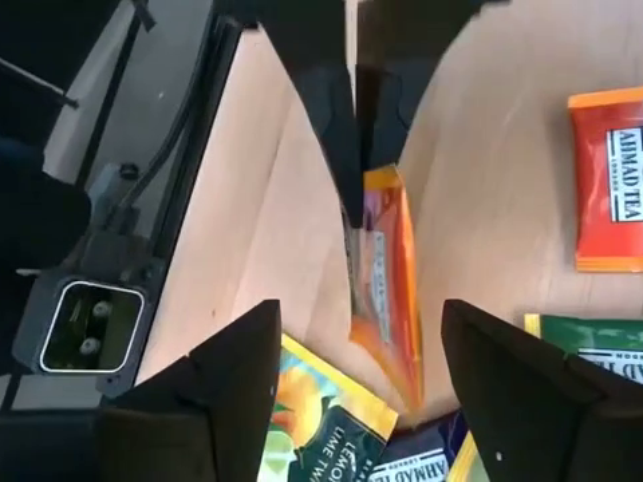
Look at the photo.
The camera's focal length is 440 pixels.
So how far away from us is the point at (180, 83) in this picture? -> About 26.2 cm.
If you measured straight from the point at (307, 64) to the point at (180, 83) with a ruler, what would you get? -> About 17.5 cm.
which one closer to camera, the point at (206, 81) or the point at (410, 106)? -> The point at (410, 106).
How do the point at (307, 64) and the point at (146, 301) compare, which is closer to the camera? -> The point at (307, 64).
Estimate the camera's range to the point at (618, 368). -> About 13.0 cm.
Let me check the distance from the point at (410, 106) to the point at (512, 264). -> About 7.2 cm.
